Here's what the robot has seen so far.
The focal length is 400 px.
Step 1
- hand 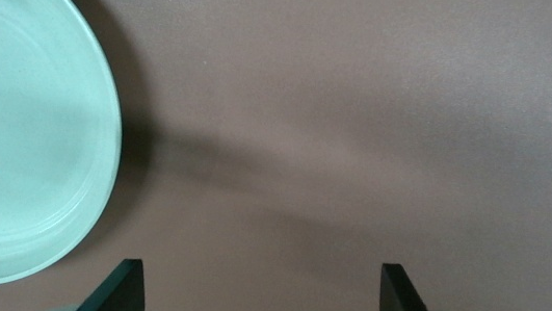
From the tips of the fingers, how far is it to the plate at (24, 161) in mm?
168
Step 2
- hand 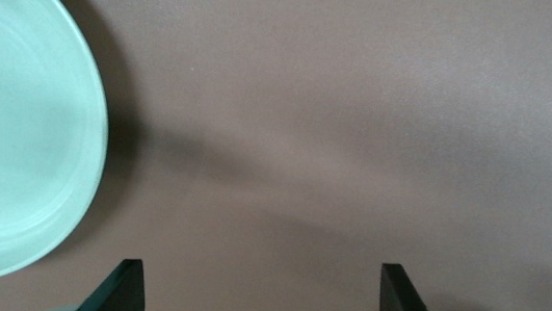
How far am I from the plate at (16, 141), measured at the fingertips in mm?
177
